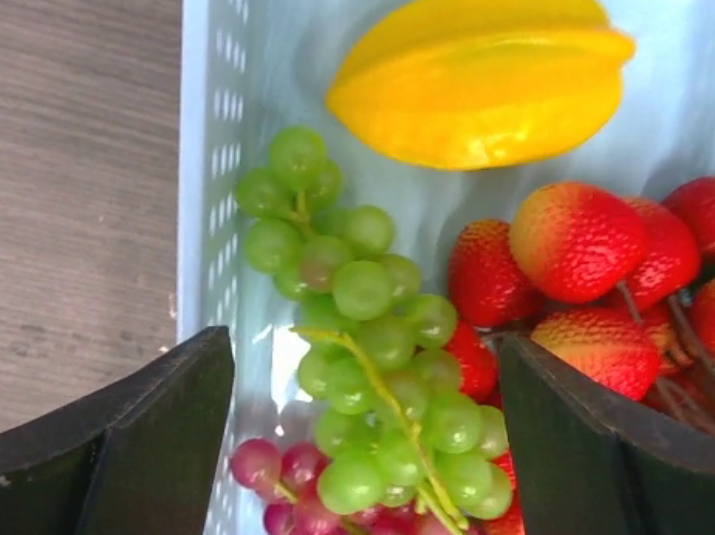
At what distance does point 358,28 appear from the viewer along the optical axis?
21.4cm

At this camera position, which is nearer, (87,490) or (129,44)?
(87,490)

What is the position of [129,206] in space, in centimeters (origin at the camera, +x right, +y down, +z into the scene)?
(-8.2, -2.2, 22.0)

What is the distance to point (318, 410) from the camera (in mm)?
242

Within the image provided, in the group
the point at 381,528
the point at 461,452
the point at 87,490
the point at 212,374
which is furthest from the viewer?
the point at 381,528

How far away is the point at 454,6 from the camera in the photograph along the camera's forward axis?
18.4cm

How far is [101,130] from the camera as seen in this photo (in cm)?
21.4

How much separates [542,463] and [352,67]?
0.137 m

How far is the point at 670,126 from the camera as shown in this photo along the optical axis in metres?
0.233

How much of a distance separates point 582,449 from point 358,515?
0.496 feet

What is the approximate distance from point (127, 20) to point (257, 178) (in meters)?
0.072

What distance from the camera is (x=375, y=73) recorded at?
18.8 cm

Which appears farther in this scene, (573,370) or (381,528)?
(381,528)

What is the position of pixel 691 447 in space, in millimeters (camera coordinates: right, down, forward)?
(43, 23, 76)

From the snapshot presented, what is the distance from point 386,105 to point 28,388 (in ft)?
0.555

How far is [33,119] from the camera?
21.1cm

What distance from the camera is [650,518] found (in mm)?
68

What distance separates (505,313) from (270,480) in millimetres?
104

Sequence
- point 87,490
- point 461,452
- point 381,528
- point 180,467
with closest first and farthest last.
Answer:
point 87,490 → point 180,467 → point 461,452 → point 381,528

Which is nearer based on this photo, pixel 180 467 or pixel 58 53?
pixel 180 467

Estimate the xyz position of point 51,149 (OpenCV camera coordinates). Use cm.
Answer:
(-10.6, -4.1, 21.3)

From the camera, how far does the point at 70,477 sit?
0.070 metres
